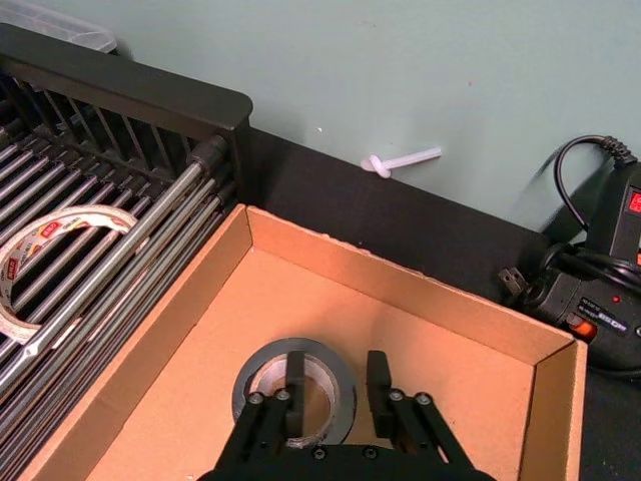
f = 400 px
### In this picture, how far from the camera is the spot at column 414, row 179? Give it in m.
0.31

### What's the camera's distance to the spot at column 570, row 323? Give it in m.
0.21

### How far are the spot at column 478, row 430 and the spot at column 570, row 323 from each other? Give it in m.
0.08

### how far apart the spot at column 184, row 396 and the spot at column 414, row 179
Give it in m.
0.22

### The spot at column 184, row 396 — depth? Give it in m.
0.21

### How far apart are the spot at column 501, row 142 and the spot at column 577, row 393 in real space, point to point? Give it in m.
0.16

